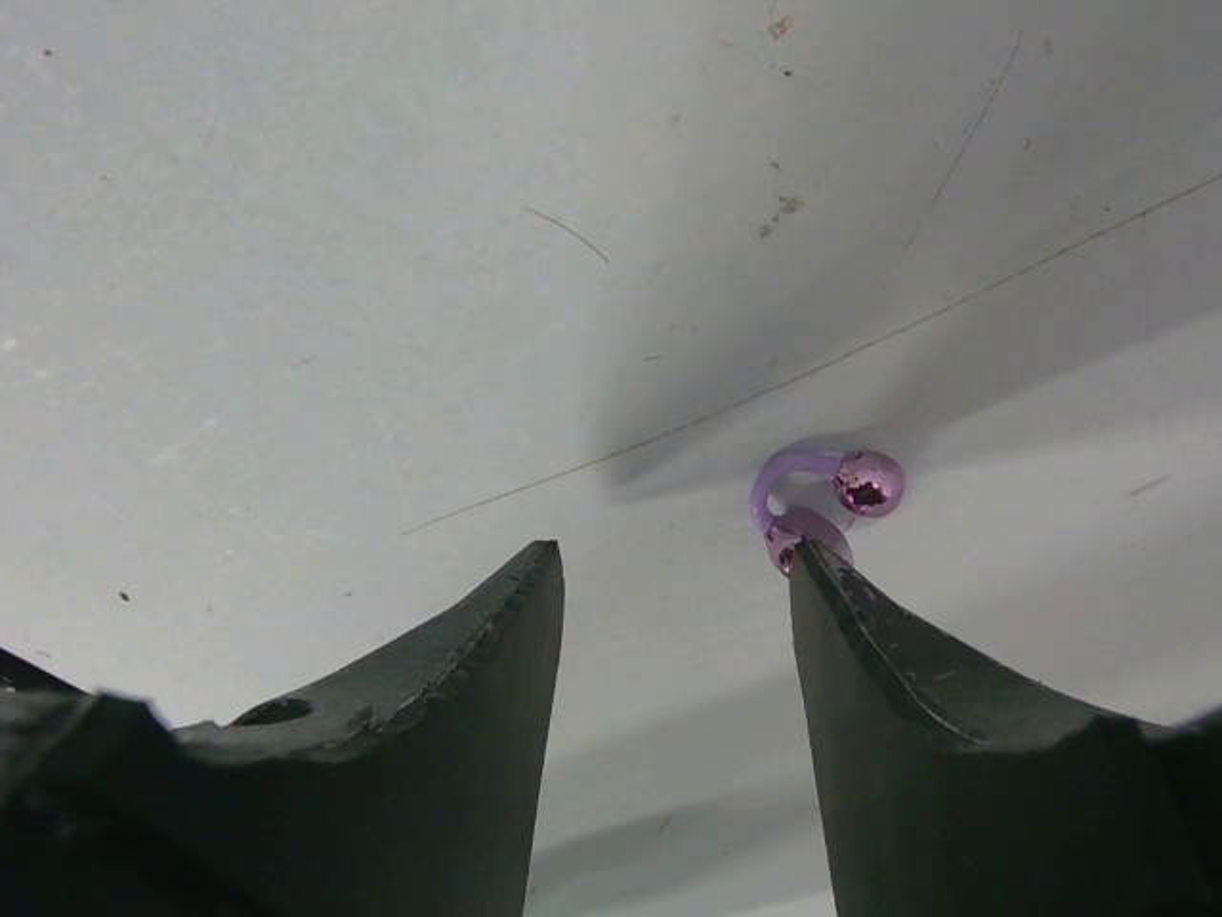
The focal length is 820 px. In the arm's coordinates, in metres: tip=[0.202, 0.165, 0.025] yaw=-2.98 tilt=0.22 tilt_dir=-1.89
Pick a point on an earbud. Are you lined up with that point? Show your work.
Earbud: at (865, 472)
Spot straight below the gripper: (668, 496)
Offset right in the picture: about 0.038 m
Offset up in the picture: about 0.006 m
Picture right, in the arm's axes = (cos(yaw), sin(yaw)) = (cos(-2.98), sin(-2.98)) = (-0.987, -0.161)
Picture up, in the arm's axes = (-sin(yaw), cos(yaw)) = (0.161, -0.987)
Move = offset right * picture right + offset up * picture up = 0.038 * (-0.987, -0.161) + 0.006 * (0.161, -0.987) = (-0.037, -0.012) m
Target = tip + move = (0.202, 0.165) + (-0.037, -0.012) = (0.165, 0.153) m
Distance to move = sqrt((-0.037)^2 + (-0.012)^2) = 0.039 m
Lined up (within 0.02 m)? 0.039 >= 0.02, so no
